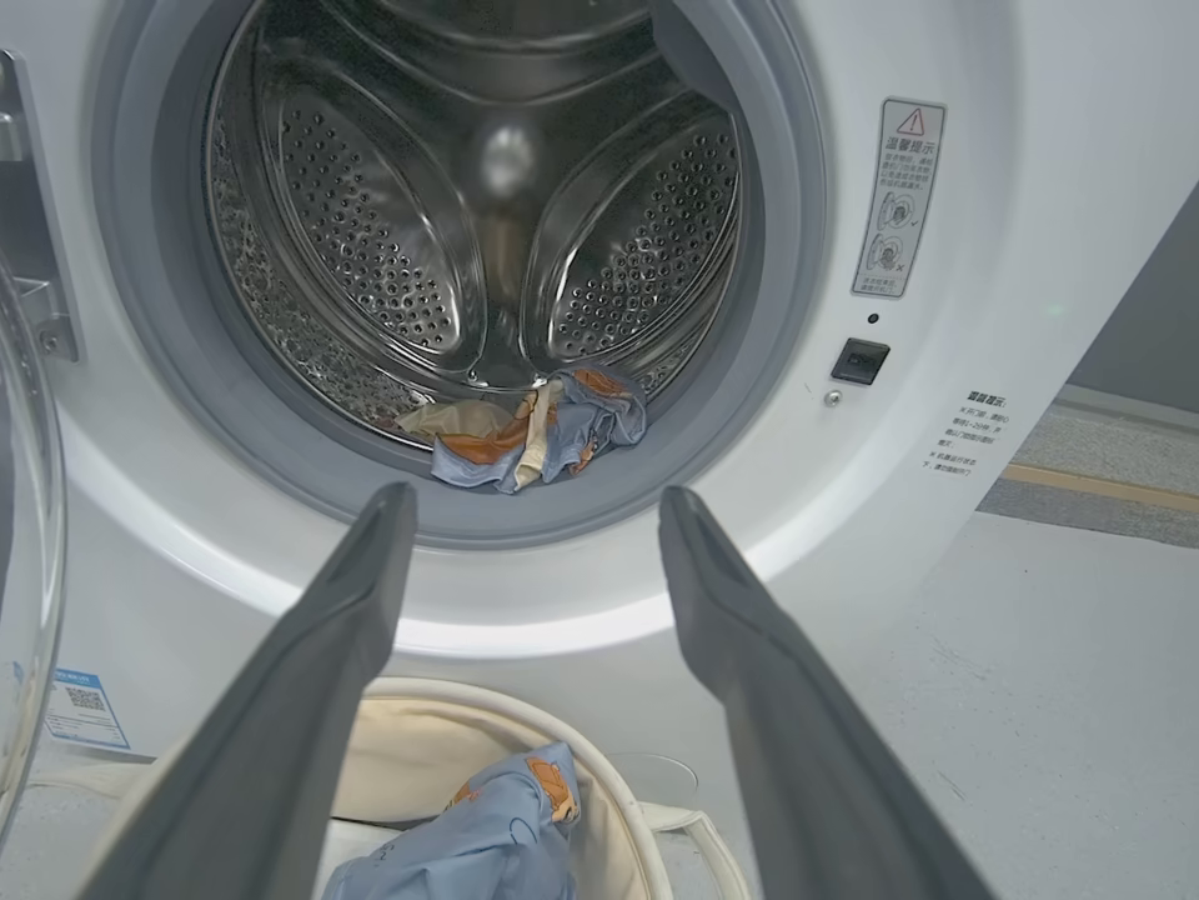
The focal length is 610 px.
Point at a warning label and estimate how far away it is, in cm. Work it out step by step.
Position in the image: (912, 120)
Edge pixels: (883, 296), (915, 103)
Size in pixels = √((915 − 883)² + (296 − 103)²) = 196 px
True size ≈ 8.4 cm
Distance from the camera = focal length × true size ÷ size in pixels = 610 × 8.4 ÷ 196 = 26.1 cm
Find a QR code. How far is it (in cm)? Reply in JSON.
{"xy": [85, 698], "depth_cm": 43.4}
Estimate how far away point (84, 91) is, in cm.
24.0
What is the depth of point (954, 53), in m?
0.232
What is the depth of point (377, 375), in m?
0.677
